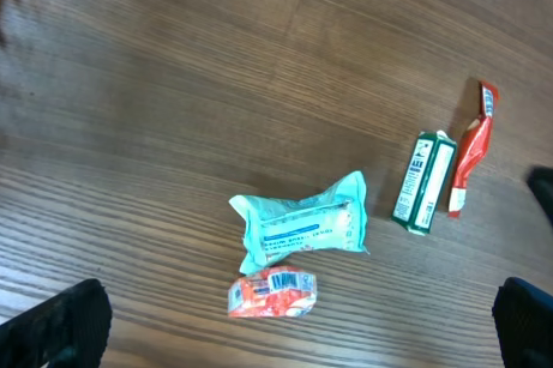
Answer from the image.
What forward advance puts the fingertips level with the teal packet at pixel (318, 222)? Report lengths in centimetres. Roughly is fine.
about 21 cm

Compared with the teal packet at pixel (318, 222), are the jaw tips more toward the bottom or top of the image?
bottom

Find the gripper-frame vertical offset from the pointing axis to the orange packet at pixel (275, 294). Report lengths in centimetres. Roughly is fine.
down: 17 cm

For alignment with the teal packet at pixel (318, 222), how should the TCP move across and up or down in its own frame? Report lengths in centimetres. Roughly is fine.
right: 1 cm, down: 12 cm

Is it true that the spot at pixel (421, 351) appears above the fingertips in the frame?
no

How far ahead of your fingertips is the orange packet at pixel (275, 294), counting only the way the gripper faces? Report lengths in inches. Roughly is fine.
about 7 in

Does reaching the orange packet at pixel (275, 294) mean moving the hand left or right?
left

